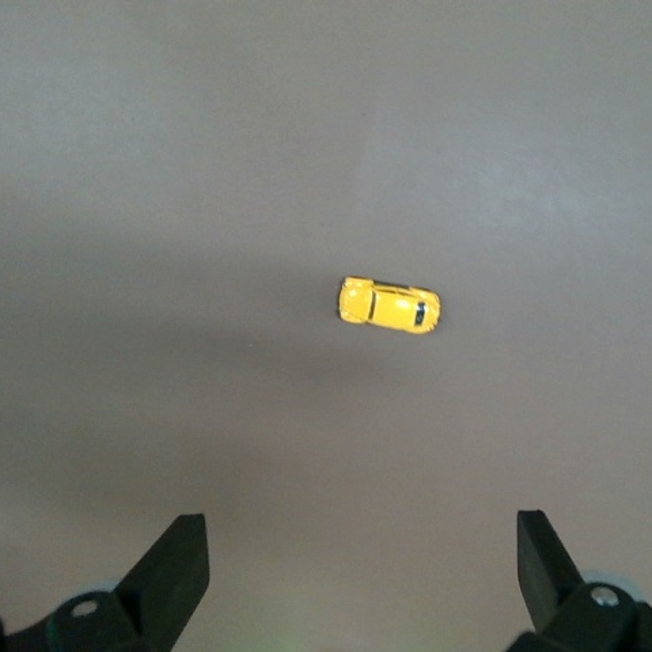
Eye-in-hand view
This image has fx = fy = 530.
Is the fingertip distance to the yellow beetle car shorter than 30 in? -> Yes
